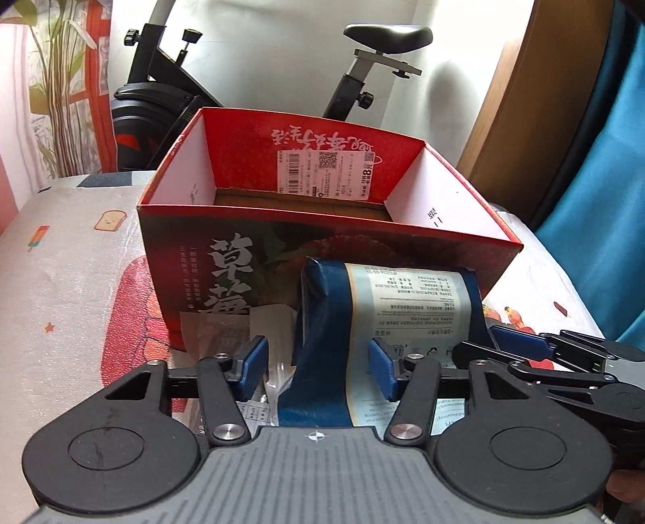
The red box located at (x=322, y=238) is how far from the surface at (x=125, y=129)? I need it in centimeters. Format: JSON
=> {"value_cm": 82.8}
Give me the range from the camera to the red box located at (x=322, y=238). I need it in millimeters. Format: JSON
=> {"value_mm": 189}
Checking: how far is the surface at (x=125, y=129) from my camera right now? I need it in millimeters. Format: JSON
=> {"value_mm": 666}
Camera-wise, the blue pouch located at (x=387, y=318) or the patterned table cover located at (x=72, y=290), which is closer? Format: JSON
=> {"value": "blue pouch"}
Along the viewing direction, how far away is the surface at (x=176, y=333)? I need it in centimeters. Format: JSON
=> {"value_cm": 24.1}
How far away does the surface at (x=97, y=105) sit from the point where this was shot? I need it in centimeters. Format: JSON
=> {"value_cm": 46.2}
